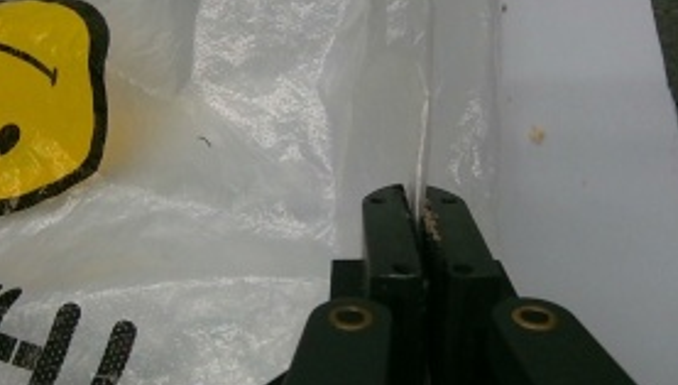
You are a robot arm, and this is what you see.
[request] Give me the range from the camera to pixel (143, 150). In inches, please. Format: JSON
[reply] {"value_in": 6.7}
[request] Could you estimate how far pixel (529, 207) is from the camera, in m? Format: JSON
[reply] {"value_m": 0.136}
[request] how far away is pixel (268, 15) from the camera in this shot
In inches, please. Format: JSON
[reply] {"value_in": 7.5}
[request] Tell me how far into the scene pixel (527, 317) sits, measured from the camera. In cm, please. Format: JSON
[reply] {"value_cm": 6.9}
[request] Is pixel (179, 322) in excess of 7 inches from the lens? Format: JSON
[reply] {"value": false}
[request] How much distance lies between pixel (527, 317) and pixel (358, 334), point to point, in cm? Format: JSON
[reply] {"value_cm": 2.2}
